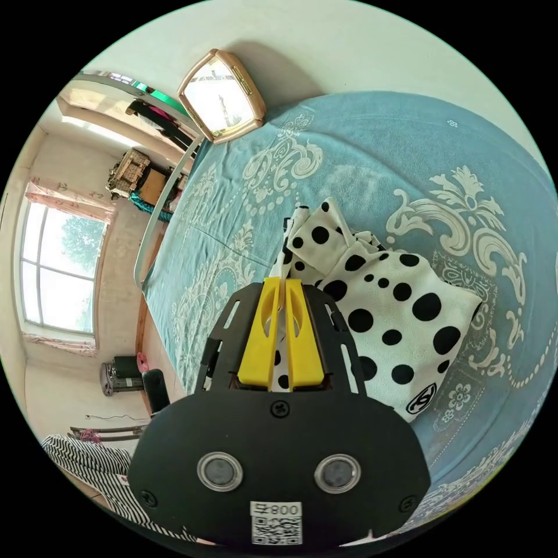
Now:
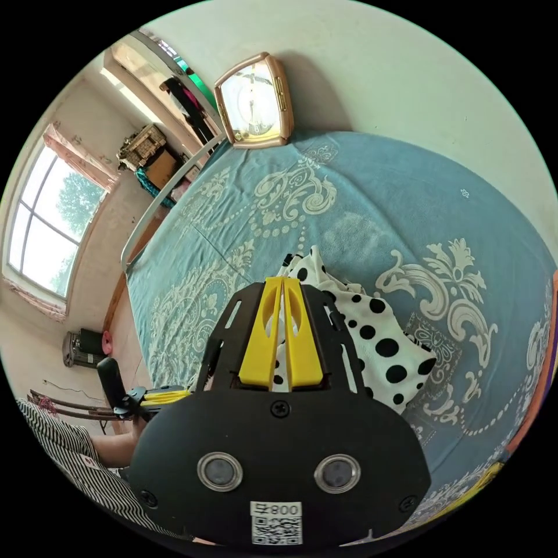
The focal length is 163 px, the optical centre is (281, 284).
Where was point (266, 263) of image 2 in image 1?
[267, 238]
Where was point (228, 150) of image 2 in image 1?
[210, 149]
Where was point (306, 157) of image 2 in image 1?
[285, 130]
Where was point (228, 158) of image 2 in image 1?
[211, 155]
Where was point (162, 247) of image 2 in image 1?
[169, 256]
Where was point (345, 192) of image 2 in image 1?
[331, 148]
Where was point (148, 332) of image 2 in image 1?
[172, 338]
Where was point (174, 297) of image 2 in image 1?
[188, 298]
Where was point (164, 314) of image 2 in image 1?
[182, 317]
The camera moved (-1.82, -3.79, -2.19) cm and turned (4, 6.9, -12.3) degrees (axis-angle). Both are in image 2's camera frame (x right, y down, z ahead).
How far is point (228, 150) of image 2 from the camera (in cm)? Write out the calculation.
Same point in image 1: (210, 149)
Lens distortion: too large to triangulate
Depth by eye ~ 76.2 cm
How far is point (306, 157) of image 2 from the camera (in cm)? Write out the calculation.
Same point in image 1: (285, 130)
Lens distortion: too large to triangulate
Depth by eye ~ 45.4 cm
